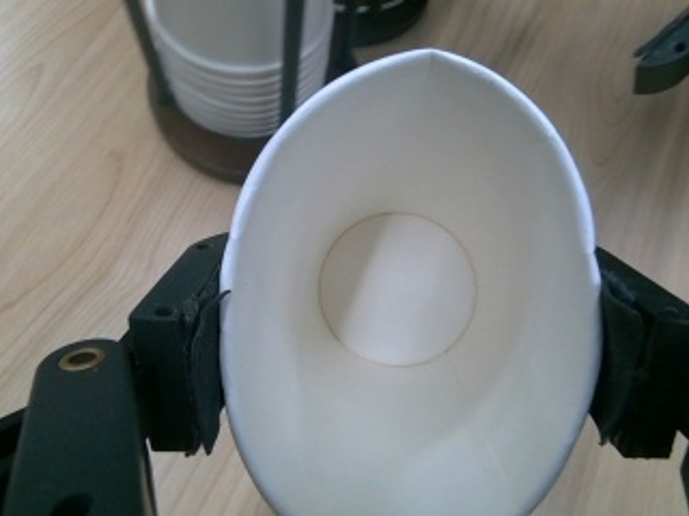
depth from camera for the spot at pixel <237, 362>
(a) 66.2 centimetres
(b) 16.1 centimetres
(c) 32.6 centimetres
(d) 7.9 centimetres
d
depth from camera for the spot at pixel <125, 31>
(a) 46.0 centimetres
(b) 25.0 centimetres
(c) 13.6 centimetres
b
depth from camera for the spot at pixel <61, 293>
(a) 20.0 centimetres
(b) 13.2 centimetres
a
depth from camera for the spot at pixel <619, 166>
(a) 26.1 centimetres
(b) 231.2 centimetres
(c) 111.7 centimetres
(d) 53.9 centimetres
a
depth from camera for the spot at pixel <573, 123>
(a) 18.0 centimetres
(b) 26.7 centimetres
b
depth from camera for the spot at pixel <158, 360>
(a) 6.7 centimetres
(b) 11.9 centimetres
a
